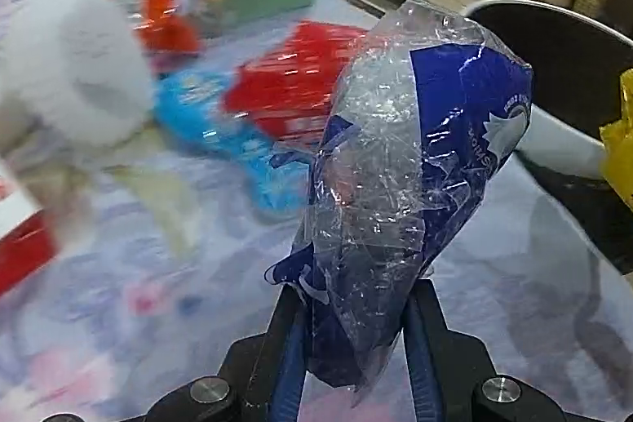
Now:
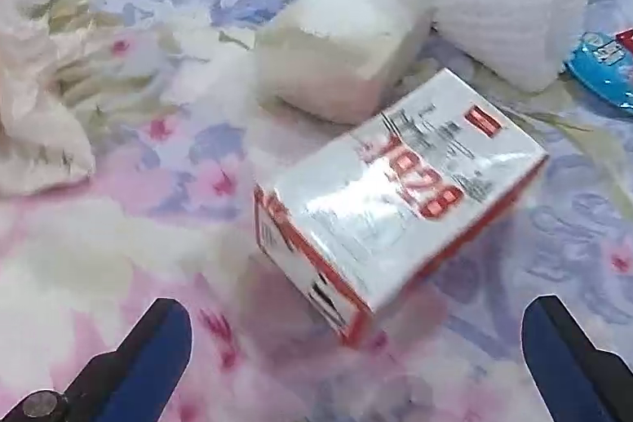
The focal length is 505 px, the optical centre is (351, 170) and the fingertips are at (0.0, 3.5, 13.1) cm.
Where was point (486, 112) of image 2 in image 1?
out of view
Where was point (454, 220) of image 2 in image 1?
out of view
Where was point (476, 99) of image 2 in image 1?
out of view
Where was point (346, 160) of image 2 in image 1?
out of view
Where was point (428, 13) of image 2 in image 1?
[17, 94]
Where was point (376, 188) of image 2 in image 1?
out of view
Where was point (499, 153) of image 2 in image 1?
out of view
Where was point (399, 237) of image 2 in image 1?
out of view
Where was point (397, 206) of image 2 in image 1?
out of view
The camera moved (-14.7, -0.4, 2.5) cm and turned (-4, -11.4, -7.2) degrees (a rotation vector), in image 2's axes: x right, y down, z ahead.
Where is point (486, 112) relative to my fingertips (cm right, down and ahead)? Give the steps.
Same point in image 1: out of view, so can't triangulate
Depth by eye: about 16.4 cm
Right of the camera: about 4.5 cm
Down from the camera: about -2.0 cm
Offset = (right, down, depth) - fingertips = (4.5, -2.0, 16.4) - (0.0, 3.5, 13.1) = (4.5, -5.5, 3.3) cm
If I closed now, would that point be between the fingertips? no
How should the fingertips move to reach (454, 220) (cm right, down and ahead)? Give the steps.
Same point in image 1: out of view, so can't triangulate
Depth by eye: about 13.8 cm
Right of the camera = (x - centre x) * depth / focal length = (454 - 351) * 13.8 / 505 = 2.8 cm
Down from the camera = (y - centre y) * depth / focal length = (220 - 170) * 13.8 / 505 = 1.4 cm
Offset = (right, down, depth) - fingertips = (2.8, 1.4, 13.8) - (0.0, 3.5, 13.1) = (2.8, -2.1, 0.7) cm
If I closed now, would that point be between the fingertips? no
